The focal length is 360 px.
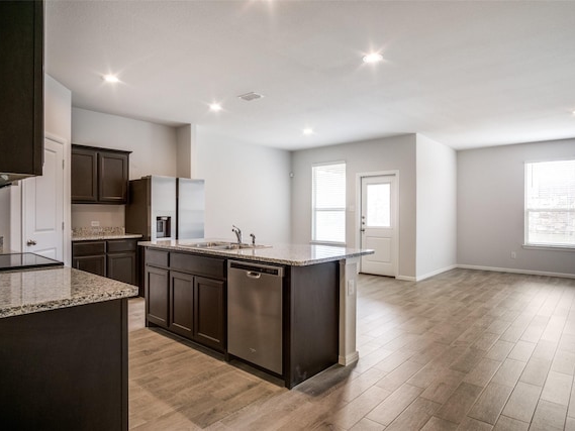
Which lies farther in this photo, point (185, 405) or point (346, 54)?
point (346, 54)

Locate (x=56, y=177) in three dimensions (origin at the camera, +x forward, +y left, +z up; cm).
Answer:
(410, 262, 44)

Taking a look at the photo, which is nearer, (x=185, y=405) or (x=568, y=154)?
(x=185, y=405)

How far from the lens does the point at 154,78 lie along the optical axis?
389 cm

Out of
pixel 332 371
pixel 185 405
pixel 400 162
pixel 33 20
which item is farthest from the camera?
pixel 400 162

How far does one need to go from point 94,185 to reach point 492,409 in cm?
513

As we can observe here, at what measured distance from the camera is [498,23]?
2.74 metres

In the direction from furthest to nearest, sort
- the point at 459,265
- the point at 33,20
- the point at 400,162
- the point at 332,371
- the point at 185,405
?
the point at 459,265 → the point at 400,162 → the point at 332,371 → the point at 185,405 → the point at 33,20

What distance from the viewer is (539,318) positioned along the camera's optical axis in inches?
167

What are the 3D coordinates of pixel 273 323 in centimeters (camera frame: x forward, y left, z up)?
(262, 10, -78)

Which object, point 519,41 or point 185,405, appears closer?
point 185,405

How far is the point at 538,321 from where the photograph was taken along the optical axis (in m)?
4.13

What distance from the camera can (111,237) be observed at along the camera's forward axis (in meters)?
4.92

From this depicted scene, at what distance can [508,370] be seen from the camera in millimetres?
2833

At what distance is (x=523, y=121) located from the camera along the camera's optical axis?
18.3 feet

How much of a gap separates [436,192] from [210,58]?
542cm

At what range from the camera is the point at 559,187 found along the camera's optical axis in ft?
22.7

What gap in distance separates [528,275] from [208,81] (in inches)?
274

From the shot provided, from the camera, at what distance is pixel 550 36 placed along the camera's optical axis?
2.92 meters

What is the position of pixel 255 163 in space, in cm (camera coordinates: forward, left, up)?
(755, 68, 110)

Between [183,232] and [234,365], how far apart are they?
3020 mm

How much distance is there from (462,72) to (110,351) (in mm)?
3909

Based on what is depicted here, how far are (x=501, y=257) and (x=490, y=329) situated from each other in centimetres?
438
